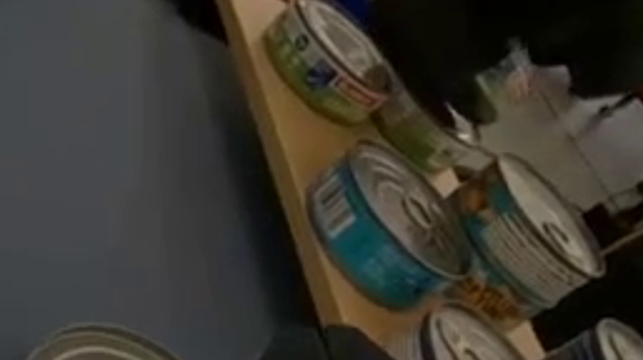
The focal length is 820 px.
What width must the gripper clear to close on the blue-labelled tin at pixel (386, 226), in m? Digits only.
0.076
